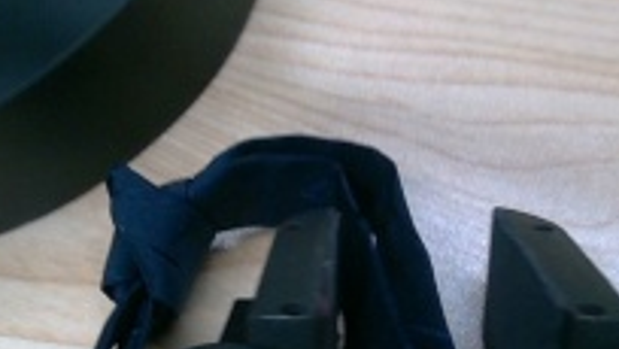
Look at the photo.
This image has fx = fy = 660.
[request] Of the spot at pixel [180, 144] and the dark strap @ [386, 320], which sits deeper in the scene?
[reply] the spot at pixel [180, 144]
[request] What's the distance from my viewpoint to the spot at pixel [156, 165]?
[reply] ~13.7 cm
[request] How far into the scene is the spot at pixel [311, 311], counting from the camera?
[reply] ~7.0 cm
